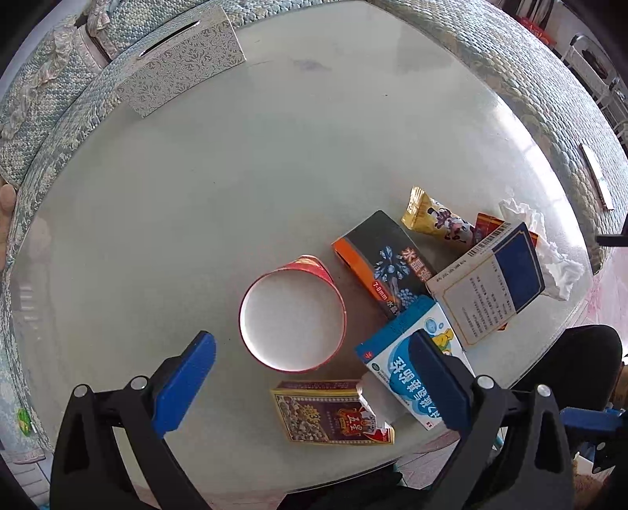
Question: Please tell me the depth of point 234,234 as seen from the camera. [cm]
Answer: Close to 21.2 cm.

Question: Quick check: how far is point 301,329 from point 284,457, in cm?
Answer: approx 17.4 cm

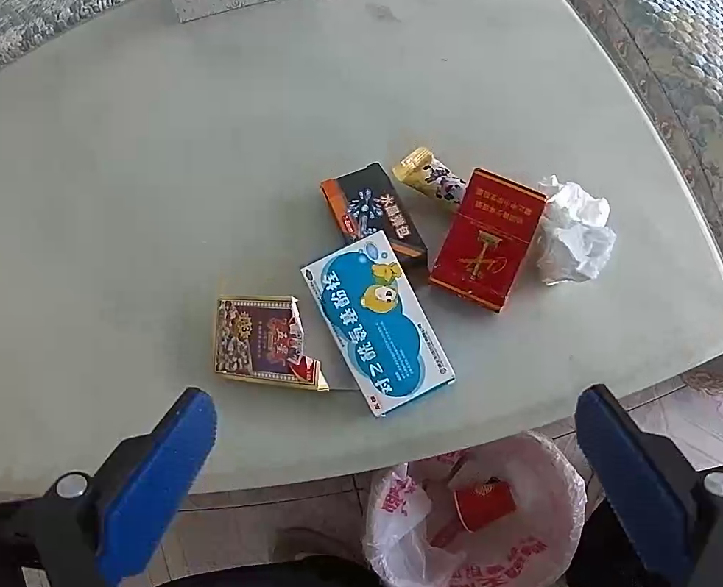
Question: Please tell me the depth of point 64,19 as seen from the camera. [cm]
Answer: Close to 68.2 cm.

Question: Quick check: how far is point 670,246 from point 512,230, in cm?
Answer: approx 16.3 cm

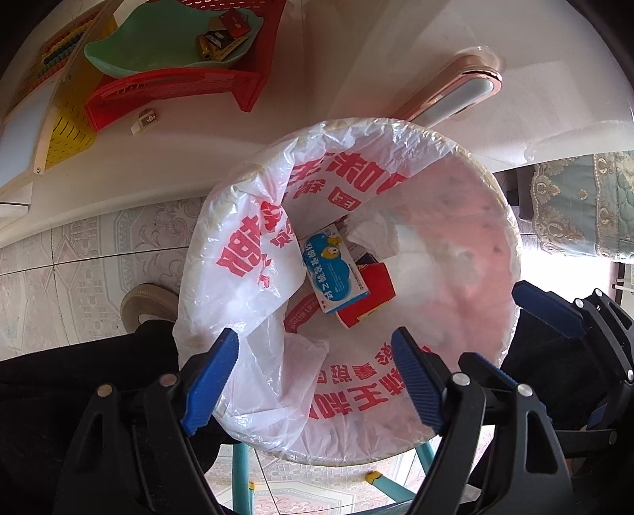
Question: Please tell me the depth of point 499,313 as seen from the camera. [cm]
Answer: Close to 16.3 cm.

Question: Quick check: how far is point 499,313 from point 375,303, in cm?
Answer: approx 17.1 cm

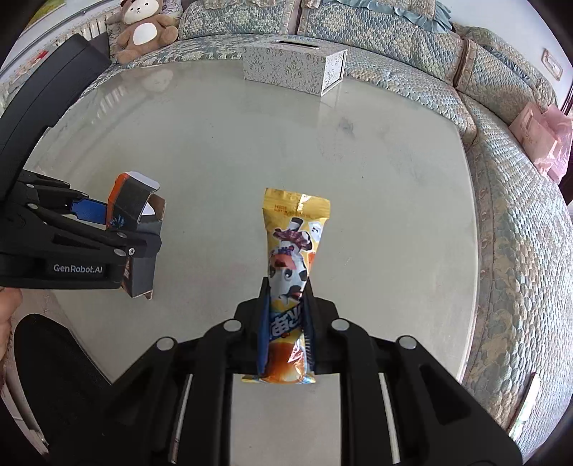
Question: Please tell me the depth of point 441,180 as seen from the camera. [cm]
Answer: Close to 25.8 cm.

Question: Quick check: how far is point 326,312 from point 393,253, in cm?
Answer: approx 14.9 cm

